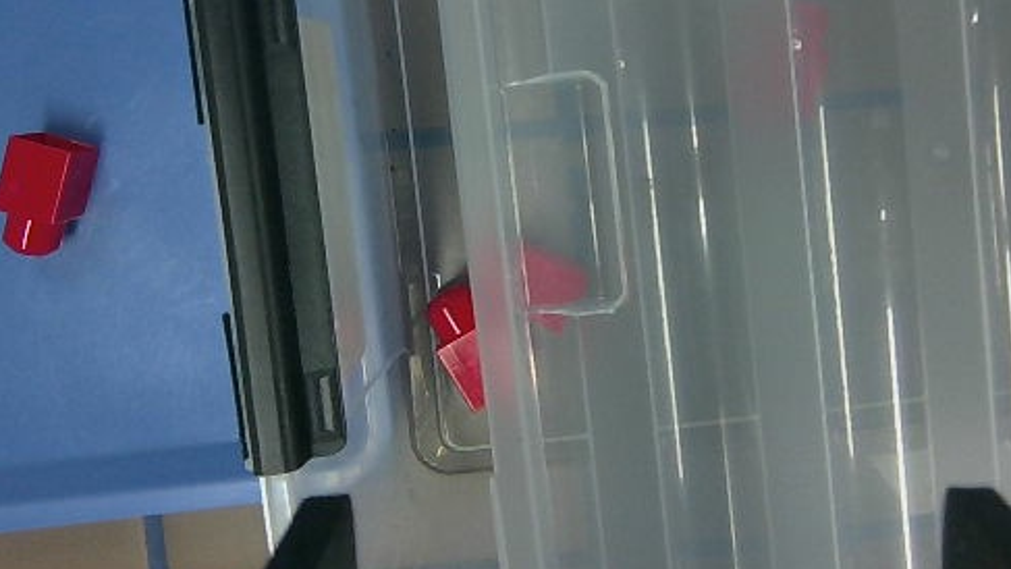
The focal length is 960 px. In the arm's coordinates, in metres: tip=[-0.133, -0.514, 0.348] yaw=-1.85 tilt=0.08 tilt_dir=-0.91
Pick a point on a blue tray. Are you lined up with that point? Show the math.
Blue tray: pixel (84, 435)
Where the gripper would land: (565, 249)
Offset right in the image ≈ -0.250 m
Offset up in the image ≈ -0.092 m
Image right, in the arm's axes = (cos(yaw), sin(yaw)) = (cos(-1.85), sin(-1.85)) = (-0.276, -0.961)
Image up, in the arm's axes = (-sin(yaw), cos(yaw)) = (0.961, -0.276)
Move = offset right * image right + offset up * image up = -0.250 * (-0.276, -0.961) + (-0.092) * (0.961, -0.276) = (-0.019, 0.266) m
New position = tip + move = (-0.133, -0.514) + (-0.019, 0.266) = (-0.152, -0.248) m
Length of the move = sqrt((-0.019)^2 + 0.266^2) = 0.267 m
Lined up (within 0.02 m)? 0.267 >= 0.02, so no
